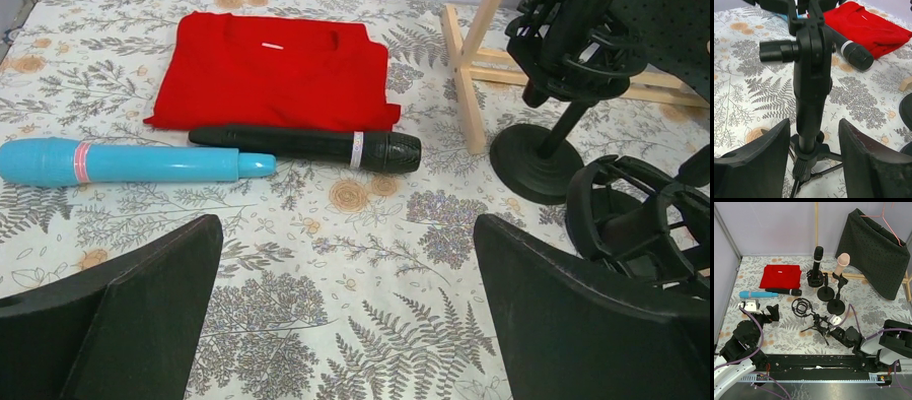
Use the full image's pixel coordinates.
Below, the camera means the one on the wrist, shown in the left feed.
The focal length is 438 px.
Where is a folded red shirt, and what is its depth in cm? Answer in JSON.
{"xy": [275, 73], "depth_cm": 50.0}
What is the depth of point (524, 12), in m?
0.352
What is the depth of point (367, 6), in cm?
65.7
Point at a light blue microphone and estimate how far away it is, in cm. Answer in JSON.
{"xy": [128, 162], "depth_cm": 39.2}
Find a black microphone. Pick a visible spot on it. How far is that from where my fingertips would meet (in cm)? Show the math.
Where the fingertips would meet: pixel (350, 219), depth ≈ 14.9 cm
Black microphone: pixel (305, 146), depth ≈ 43.8 cm
Forward = object depth − fingertip depth = 43.8 − 14.9 = 28.9 cm
Right of the fingertips ≈ -4.9 cm
Down from the fingertips ≈ -3.6 cm
Total distance = √(forward² + right² + down²) = √(28.9² + (-4.9)² + (-3.6)²) = 29.5 cm
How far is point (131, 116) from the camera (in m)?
0.463
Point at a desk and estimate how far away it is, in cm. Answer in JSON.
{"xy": [330, 322], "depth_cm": 36.4}
